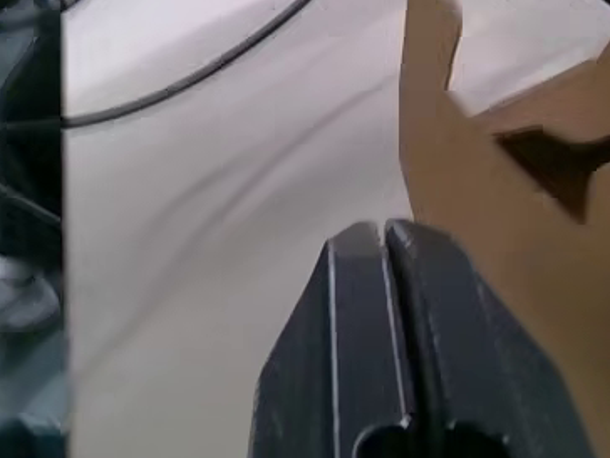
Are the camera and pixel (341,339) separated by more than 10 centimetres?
no
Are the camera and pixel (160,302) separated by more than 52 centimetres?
no
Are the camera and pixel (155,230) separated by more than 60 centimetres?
no
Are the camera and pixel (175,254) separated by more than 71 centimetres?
no
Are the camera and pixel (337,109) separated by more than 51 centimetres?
no
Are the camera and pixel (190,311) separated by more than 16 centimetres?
yes
